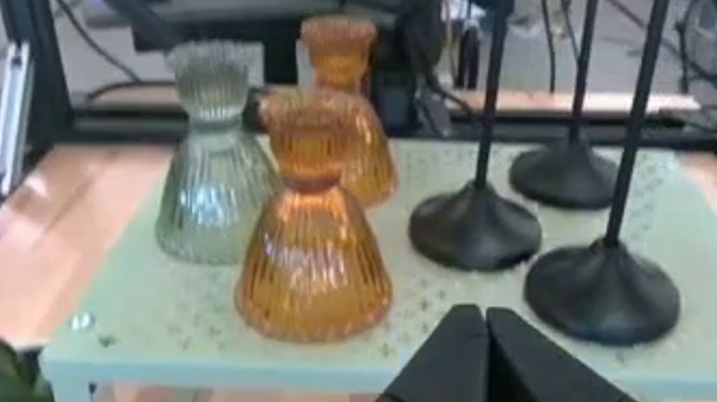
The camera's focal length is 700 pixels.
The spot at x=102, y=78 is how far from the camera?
I'd estimate 91.2 centimeters.
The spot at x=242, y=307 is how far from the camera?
I'd estimate 30.2 centimeters.
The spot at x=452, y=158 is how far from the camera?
I'd estimate 43.2 centimeters.
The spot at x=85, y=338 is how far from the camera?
I'd estimate 29.0 centimeters.
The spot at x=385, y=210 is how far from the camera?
I'd estimate 37.8 centimeters.
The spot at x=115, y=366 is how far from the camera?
I'd estimate 27.8 centimeters.
